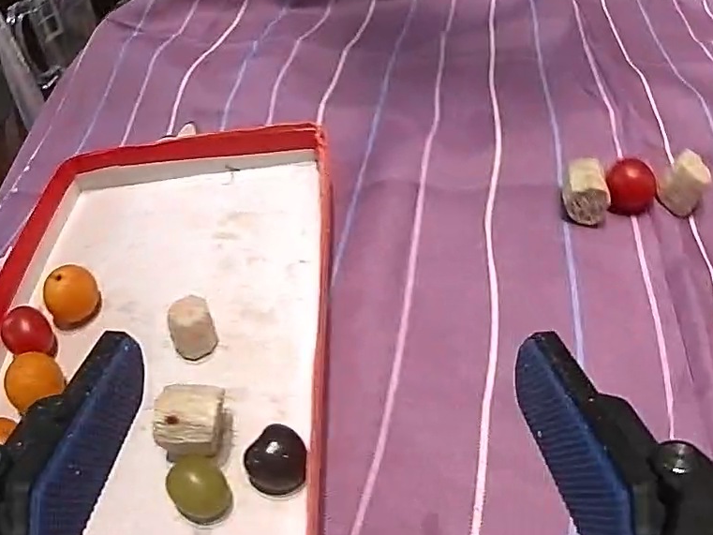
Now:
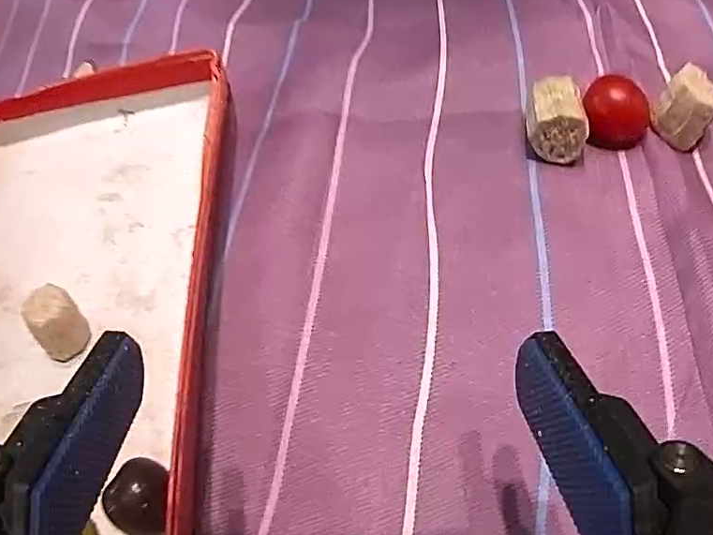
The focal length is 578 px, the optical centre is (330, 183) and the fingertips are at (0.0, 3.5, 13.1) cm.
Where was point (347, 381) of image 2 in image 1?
[432, 379]
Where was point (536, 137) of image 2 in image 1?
[570, 204]
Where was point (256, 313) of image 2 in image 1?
[358, 328]
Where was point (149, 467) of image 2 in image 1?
[287, 431]
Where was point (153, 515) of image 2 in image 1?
[291, 467]
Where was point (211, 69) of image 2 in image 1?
[315, 140]
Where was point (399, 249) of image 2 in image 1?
[468, 284]
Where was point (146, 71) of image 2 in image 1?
[255, 136]
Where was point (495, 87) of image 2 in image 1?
[538, 166]
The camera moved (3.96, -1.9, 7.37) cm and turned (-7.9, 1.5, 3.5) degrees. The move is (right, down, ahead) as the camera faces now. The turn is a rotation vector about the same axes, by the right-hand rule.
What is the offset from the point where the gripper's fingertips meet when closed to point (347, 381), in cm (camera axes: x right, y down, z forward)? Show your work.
Same point in image 1: (432, 379)
Lens distortion: small
With the camera's turn undone = (432, 379) rotated by (7.9, -1.5, -3.5) degrees = (422, 287)
Disparity in y = 287 - 381 = -94 px
Pixels from centre = 287 - 183 = 104 px
Depth = (focal length * move down - pixels from centre * move ahead) / disparity = (578 * (-1.9) - 104 * 7.37) / (-94) = (-1098.2 - 766.48) / (-94) = -1864.68 / (-94) = 19.8 cm
Right of the camera ~ 0.6 cm
Down from the camera ~ 7.1 cm
Offset = (right, down, depth) - fingertips = (0.6, 7.1, 19.8) - (0.0, 3.5, 13.1) = (0.6, 3.6, 6.7) cm
Between the fingers? no
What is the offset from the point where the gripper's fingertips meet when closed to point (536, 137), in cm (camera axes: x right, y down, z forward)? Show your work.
Same point in image 1: (570, 204)
Lens distortion: too large to triangulate
Estimated depth ~ 23.8 cm
Right of the camera ~ 8.9 cm
Down from the camera ~ -2.0 cm
Offset = (right, down, depth) - fingertips = (8.9, -2.0, 23.8) - (0.0, 3.5, 13.1) = (8.9, -5.5, 10.7) cm
Between the fingers? no
